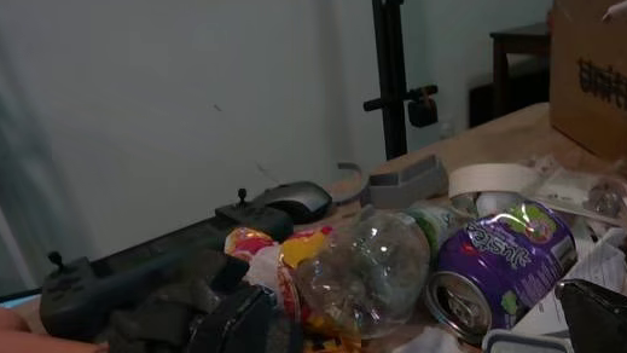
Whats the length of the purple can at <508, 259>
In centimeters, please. 10.5 centimeters
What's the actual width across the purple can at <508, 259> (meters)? 0.062 meters
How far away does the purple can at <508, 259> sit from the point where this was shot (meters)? 0.303 meters
